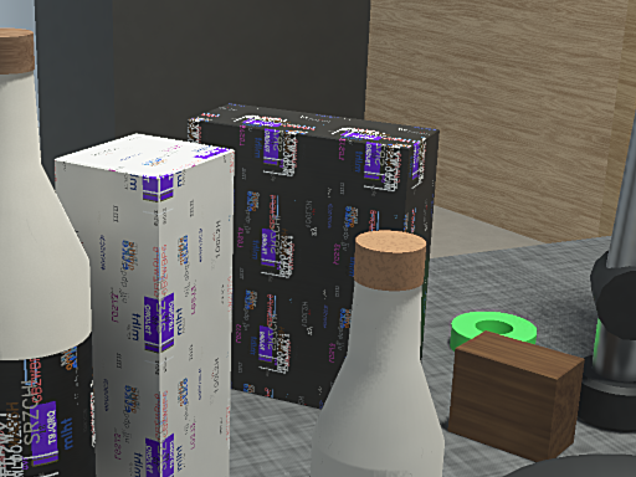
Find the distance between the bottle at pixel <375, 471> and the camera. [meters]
0.498 metres.
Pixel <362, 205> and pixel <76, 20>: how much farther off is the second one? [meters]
1.702 metres.
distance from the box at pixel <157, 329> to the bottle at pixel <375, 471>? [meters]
0.174 metres.
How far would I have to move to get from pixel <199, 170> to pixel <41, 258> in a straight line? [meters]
0.110 metres.
